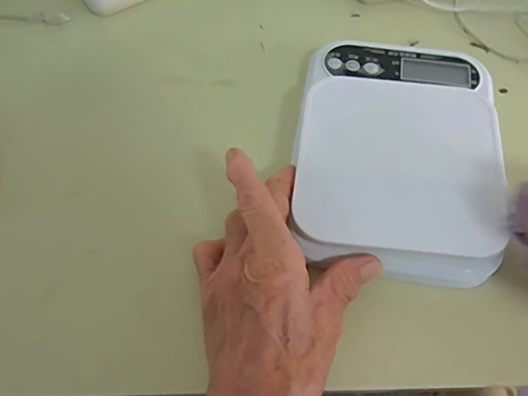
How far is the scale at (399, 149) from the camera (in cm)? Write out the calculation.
Edges: (400, 47), (400, 279)
Physical span ≈ 16.5 cm
Span in the image = 279 - 47 = 232 px
Focal length ≈ 470 px
Depth = focal length × physical span / span in the image = 470 × 16.5 / 232 = 33.4 cm
